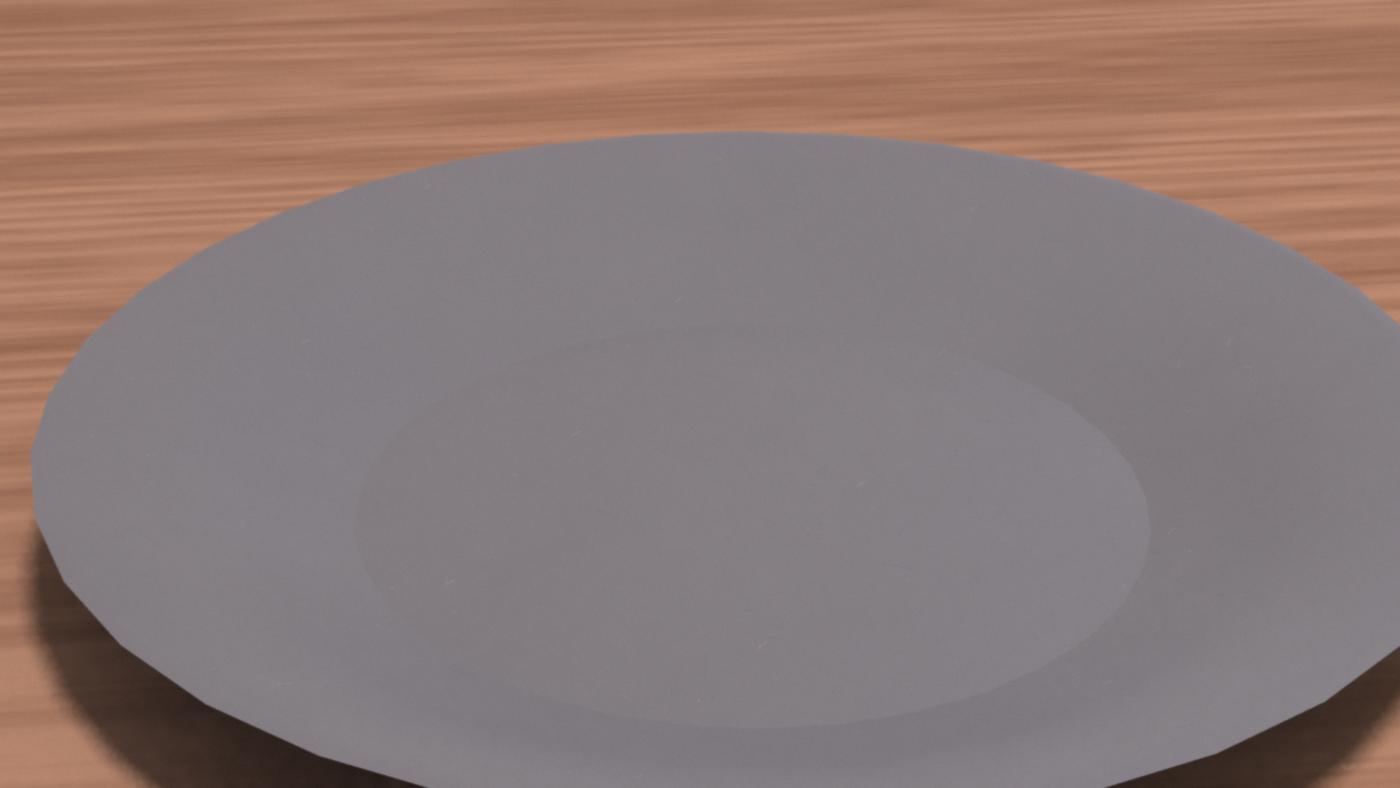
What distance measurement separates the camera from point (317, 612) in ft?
1.198

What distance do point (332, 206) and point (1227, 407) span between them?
6.55 inches

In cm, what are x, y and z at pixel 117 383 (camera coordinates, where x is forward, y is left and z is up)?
(40.3, 9.4, 0.2)

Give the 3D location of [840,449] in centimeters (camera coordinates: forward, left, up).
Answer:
(41.8, -2.3, -0.9)

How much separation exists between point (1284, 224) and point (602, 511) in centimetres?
18.2

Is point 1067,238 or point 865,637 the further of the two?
point 1067,238

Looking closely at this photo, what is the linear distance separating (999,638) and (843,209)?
0.435 feet

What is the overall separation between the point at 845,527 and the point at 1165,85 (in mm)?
224

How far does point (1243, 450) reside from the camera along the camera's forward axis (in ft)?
1.328

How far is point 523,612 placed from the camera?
14.70 inches

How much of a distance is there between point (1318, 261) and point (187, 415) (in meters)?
0.226

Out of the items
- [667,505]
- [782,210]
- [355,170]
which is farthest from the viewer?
[355,170]

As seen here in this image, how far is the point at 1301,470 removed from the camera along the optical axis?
0.393 metres

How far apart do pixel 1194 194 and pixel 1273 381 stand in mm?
114

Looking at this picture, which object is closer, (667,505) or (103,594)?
(103,594)

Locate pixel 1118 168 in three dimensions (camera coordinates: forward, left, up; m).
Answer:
(0.536, -0.090, 0.048)

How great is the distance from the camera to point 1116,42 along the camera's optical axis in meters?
0.606

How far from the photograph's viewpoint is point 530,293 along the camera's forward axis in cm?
46.0

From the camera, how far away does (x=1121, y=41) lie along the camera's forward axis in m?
0.606

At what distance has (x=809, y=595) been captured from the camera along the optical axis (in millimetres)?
377

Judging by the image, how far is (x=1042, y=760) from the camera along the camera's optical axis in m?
0.317

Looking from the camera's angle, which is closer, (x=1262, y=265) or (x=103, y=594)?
(x=103, y=594)

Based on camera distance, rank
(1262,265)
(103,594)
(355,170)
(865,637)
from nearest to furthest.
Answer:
1. (103,594)
2. (865,637)
3. (1262,265)
4. (355,170)
